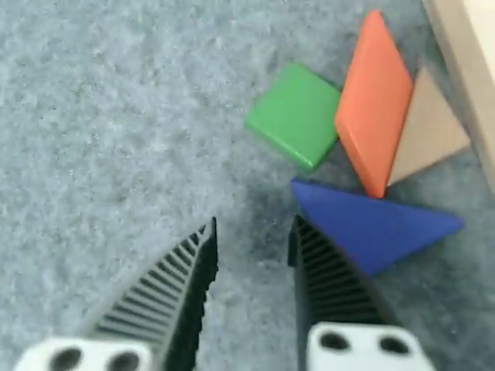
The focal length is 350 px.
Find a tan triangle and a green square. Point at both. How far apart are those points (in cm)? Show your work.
Tan triangle: at (429, 135), depth ≈ 12.4 cm
Green square: at (295, 115), depth ≈ 13.3 cm
Offset across the image ≈ 4.7 cm
Depth offset = 13.3 - 12.4 = 0.9 cm
Straight-line distance = √(offset across the image² + depth offset²) = √(4.7² + 0.9²) = 4.8 cm
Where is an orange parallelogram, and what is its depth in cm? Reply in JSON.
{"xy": [373, 101], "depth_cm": 12.1}
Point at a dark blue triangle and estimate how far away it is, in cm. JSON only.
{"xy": [371, 226], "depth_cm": 12.2}
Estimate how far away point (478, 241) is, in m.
0.124
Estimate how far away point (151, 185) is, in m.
0.156
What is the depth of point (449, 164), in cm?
12.9
